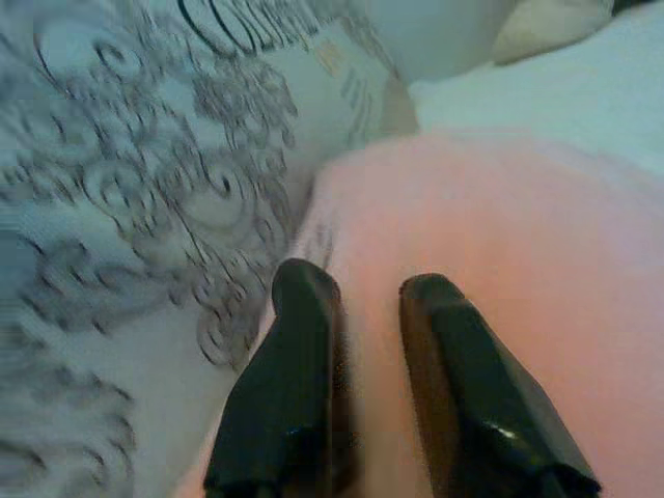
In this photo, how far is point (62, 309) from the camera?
14.3 centimetres

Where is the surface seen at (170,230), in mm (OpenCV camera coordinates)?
(-77, -9, 196)

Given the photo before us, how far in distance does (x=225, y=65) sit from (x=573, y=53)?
2.685 feet

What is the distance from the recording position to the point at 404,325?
9.3cm

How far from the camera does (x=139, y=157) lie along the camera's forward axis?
7.81 inches

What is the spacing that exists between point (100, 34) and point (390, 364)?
8.65 inches

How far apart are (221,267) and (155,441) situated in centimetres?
8.8

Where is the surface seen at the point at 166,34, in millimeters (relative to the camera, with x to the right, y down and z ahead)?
(-103, -130, 254)

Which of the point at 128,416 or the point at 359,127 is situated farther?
the point at 359,127

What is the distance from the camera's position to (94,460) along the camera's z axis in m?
0.132

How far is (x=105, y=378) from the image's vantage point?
0.147 m

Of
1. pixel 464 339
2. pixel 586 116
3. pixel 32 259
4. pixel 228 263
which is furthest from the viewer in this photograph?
pixel 586 116

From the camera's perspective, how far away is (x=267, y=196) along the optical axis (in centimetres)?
27.7

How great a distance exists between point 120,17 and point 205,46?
2.51 inches

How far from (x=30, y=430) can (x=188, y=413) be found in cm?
5.4

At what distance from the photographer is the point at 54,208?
0.154m

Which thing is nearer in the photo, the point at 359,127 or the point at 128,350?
the point at 128,350

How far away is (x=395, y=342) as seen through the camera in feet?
0.319

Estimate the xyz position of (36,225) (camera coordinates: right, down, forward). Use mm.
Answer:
(-104, -9, 146)

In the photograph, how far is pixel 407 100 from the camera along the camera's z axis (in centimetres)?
78.5

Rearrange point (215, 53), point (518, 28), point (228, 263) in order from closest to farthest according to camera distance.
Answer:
point (228, 263) → point (215, 53) → point (518, 28)

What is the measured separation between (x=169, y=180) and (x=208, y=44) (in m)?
0.132
